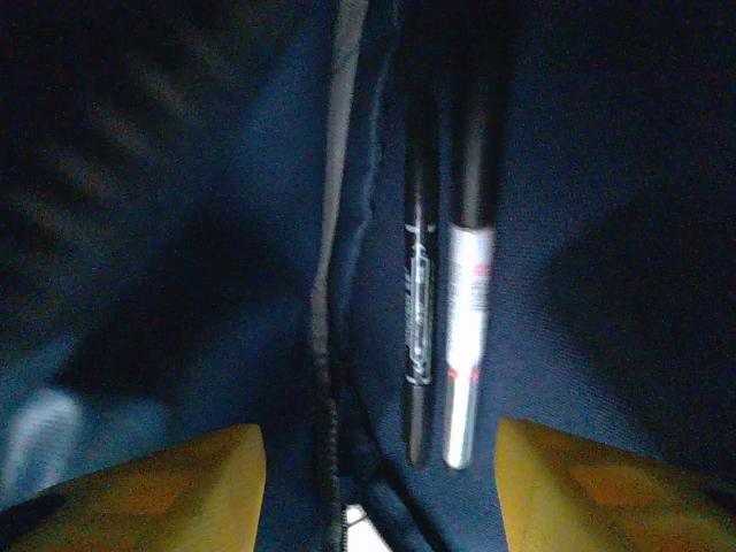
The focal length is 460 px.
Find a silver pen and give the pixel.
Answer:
(467, 328)

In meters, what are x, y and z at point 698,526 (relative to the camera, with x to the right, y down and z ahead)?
(0.042, 0.031, 0.056)

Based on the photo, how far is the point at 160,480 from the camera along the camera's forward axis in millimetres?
70

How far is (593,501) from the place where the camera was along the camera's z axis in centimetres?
6.0

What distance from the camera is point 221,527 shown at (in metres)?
0.07

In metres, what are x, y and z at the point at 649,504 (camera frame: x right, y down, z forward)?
(0.038, 0.030, 0.060)

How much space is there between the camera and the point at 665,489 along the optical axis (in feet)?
0.21

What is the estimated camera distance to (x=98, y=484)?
0.221ft

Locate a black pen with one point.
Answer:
(419, 311)

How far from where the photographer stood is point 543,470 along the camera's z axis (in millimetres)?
70

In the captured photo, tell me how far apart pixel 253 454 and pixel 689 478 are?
0.07 metres

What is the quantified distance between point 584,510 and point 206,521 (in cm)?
5.2

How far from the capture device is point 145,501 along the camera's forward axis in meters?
0.06

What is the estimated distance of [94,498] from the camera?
64mm

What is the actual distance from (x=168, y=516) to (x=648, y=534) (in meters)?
0.06

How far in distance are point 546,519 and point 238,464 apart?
0.05m
